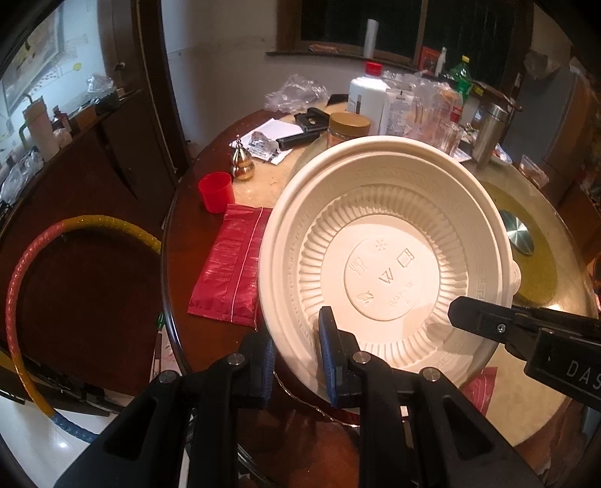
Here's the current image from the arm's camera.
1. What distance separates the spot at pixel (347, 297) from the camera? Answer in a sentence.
The camera is 13.6 cm from the spot at pixel (347, 297).
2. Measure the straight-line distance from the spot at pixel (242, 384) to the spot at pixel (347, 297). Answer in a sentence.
It comes to 8.5 cm.
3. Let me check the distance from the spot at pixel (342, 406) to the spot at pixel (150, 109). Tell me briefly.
Looks like 145.7 cm.
